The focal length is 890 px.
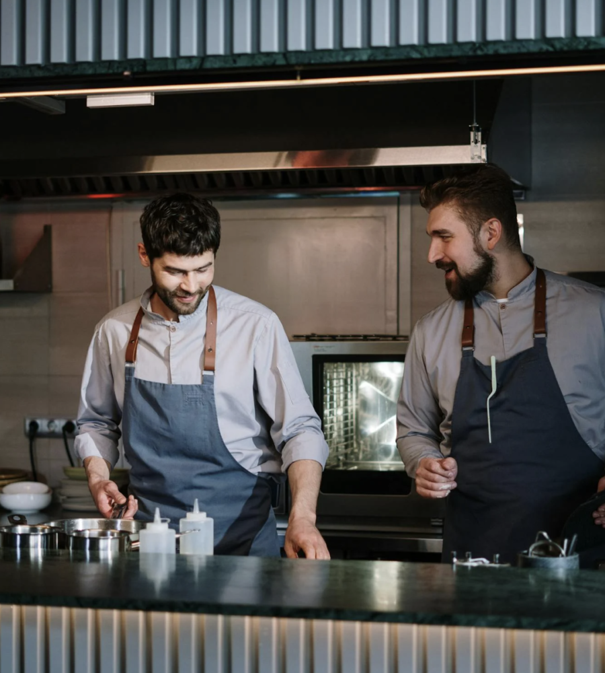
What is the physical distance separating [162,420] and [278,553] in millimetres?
486

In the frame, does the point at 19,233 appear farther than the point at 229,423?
Yes

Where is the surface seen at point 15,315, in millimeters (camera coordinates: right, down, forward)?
(-1387, -102, 4281)

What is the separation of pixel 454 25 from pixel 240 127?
5.59 feet

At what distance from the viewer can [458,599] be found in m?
1.42

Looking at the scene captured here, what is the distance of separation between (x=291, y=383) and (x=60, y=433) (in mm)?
2136

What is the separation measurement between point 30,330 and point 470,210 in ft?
8.38

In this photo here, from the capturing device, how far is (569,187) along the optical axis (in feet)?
12.7

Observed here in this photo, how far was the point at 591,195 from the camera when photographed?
3854mm

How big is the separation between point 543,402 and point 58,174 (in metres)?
2.10

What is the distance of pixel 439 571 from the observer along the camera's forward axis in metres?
1.63

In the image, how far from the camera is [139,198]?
161 inches

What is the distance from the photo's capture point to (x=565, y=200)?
386 cm

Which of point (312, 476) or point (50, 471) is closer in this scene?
point (312, 476)

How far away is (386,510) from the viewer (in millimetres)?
3393

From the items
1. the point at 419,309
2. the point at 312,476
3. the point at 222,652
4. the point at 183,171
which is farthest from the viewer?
the point at 419,309

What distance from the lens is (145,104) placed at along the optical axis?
1703mm

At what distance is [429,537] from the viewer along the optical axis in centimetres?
324

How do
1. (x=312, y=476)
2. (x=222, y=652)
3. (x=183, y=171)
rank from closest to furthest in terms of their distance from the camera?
(x=222, y=652), (x=312, y=476), (x=183, y=171)

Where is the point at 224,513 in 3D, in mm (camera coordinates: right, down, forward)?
(-207, 467, 2340)

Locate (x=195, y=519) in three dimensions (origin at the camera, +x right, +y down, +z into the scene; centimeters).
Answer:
(-21, 36, 177)

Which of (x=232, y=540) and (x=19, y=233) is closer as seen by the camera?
(x=232, y=540)

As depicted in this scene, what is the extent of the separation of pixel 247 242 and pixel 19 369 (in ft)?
4.18
